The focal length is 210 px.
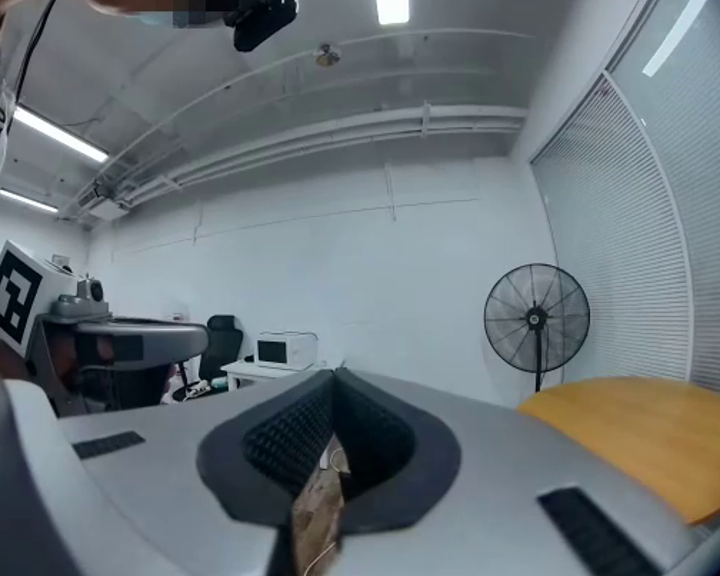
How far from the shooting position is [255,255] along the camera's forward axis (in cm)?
223.2

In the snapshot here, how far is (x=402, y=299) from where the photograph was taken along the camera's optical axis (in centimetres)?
200.0

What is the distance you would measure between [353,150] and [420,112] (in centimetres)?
90.1

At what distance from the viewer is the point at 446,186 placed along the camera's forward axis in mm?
1980

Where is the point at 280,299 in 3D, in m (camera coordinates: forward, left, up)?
(2.163, 0.819, -0.129)

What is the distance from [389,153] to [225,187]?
7.067ft

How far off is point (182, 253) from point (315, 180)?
84.38 inches

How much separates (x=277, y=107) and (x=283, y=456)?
2.989 metres

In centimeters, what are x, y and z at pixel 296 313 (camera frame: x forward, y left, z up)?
(213.4, 63.7, -26.8)

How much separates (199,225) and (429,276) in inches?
115.52

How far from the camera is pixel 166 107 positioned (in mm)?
1586

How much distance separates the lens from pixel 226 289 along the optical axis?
7.440 feet

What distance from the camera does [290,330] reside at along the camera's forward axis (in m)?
2.134

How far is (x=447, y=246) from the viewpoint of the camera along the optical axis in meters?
1.957

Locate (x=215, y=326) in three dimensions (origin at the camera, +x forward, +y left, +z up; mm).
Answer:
(2137, 1624, -474)

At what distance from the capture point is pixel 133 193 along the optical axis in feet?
6.395

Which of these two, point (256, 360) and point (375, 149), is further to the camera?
point (375, 149)

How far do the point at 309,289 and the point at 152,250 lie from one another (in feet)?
9.504

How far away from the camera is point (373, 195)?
2076 millimetres

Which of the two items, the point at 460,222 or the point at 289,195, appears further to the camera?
the point at 289,195

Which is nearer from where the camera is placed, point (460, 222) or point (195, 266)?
point (460, 222)
